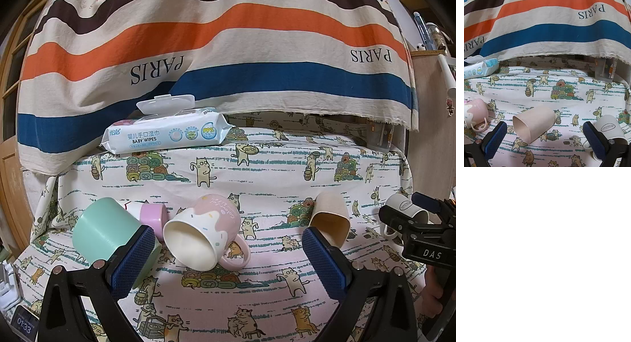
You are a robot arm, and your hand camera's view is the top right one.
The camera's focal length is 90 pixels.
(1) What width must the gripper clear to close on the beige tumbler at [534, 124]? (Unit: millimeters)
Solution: Approximately 76 millimeters
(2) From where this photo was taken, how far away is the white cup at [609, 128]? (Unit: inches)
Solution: Approximately 6 inches
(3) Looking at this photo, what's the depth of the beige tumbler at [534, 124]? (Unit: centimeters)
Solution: Approximately 20 centimeters
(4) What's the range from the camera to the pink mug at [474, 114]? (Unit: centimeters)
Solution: Approximately 21 centimeters
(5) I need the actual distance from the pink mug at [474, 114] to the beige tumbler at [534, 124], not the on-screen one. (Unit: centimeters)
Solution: Approximately 19 centimeters
